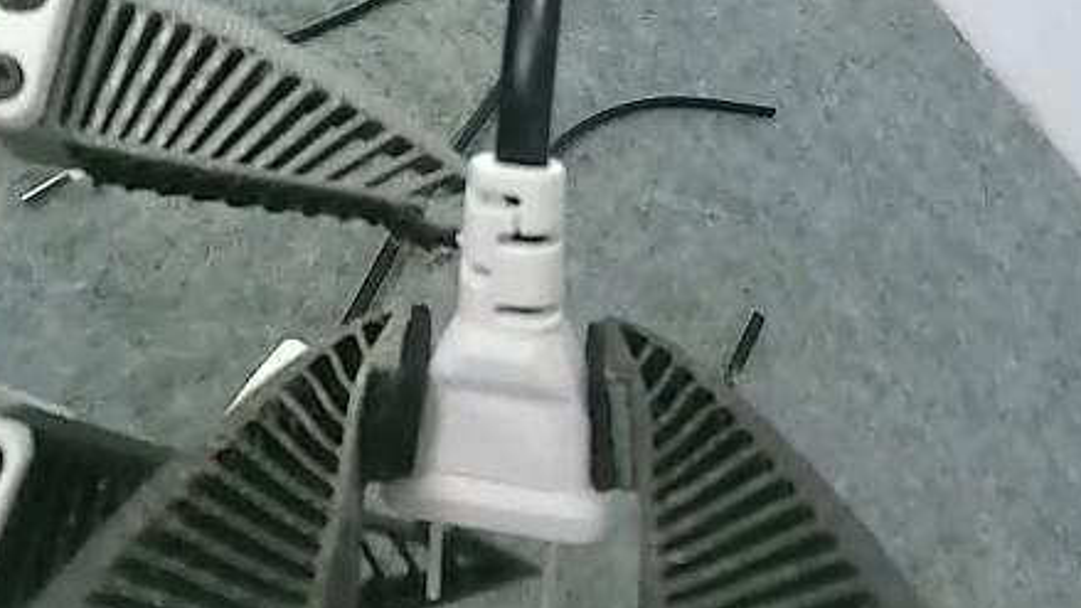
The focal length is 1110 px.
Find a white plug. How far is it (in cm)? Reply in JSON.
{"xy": [506, 429], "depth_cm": 11.0}
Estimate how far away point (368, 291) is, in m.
0.363
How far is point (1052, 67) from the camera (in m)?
0.515
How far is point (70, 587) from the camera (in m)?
0.079
